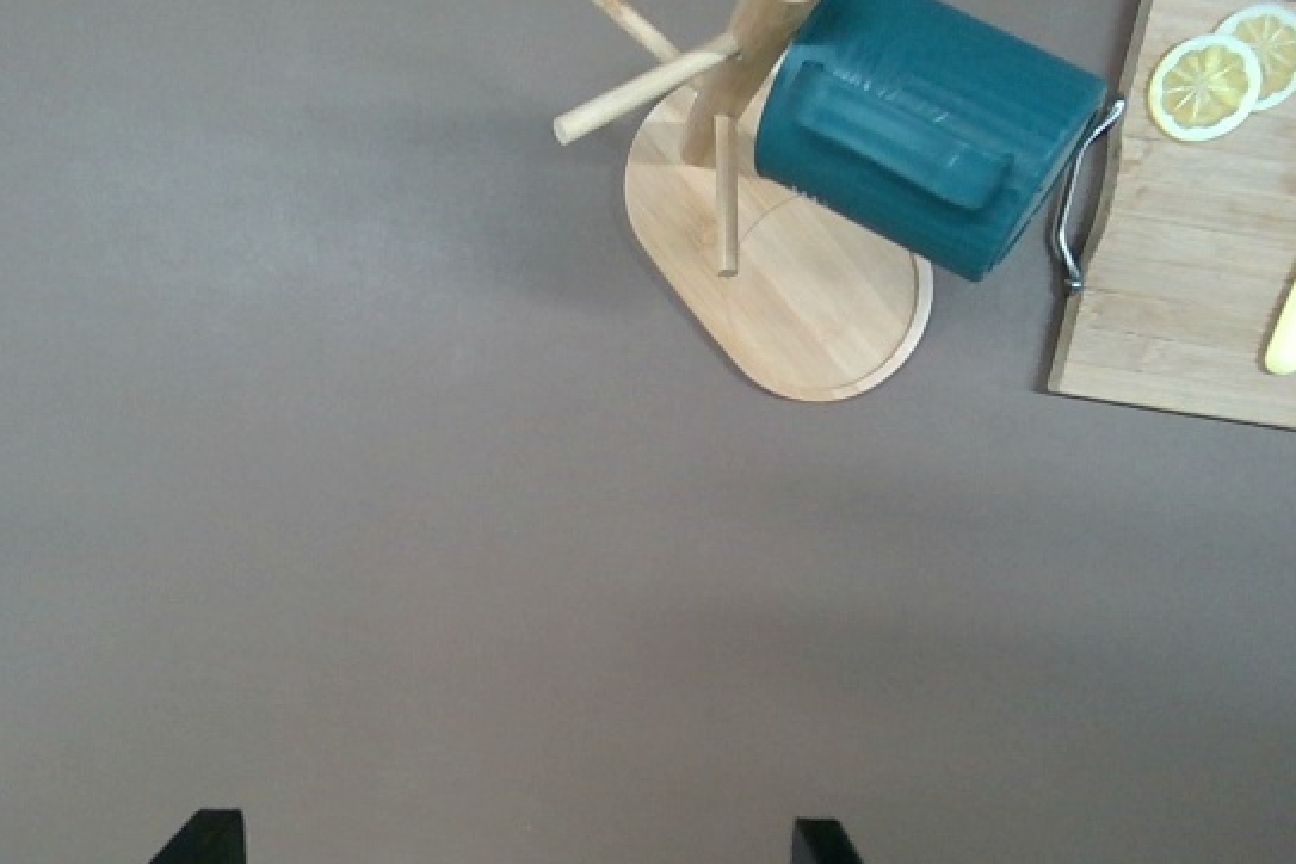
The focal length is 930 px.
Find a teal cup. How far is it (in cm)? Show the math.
Location: (912, 118)
Edges: (789, 53), (1052, 188)
Apparent size = √((1052 - 789)² + (188 - 53)²) = 296 px
Physical size ≈ 10.0 cm
Distance from the camera = focal length × physical size / apparent size = 930 × 10.0 / 296 = 31.4 cm
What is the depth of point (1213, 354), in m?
0.569
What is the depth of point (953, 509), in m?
0.606
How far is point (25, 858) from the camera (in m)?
0.670
